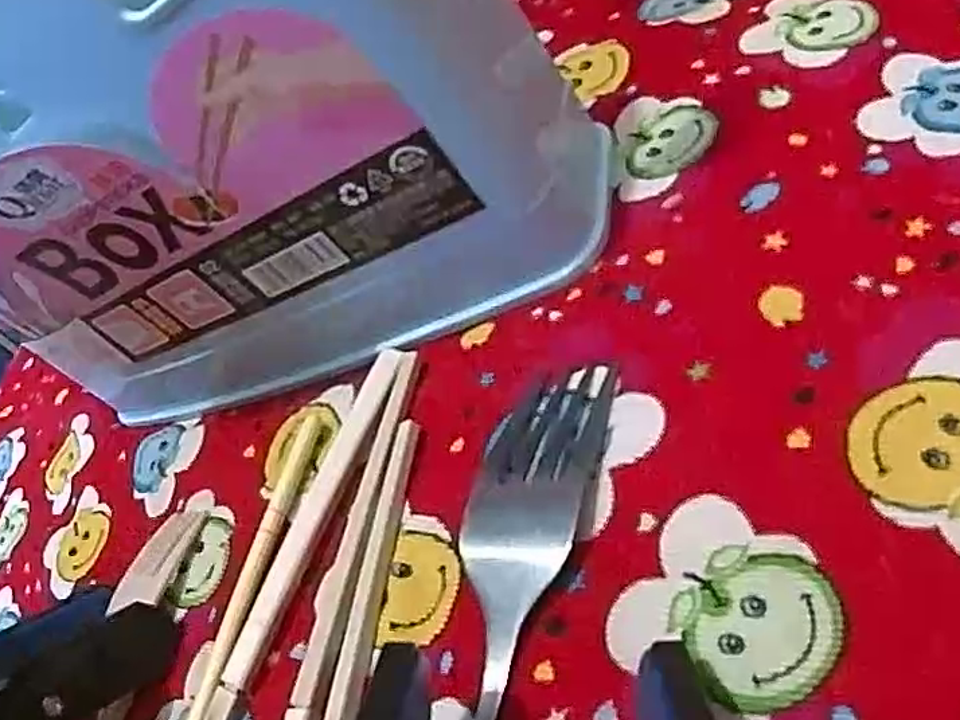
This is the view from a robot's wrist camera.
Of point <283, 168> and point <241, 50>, point <241, 50> is higher.
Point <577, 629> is 0 mm above the tabletop.
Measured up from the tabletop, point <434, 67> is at 60 mm.
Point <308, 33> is 81 mm above the tabletop.
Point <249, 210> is 54 mm above the tabletop.
